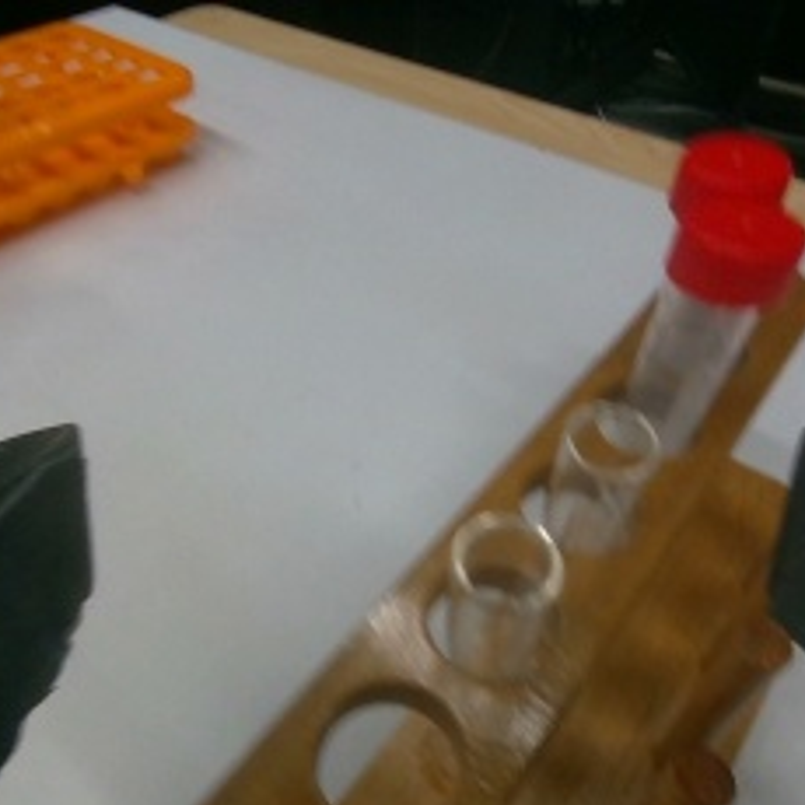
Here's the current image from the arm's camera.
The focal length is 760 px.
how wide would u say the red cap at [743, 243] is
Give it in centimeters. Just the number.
2.0
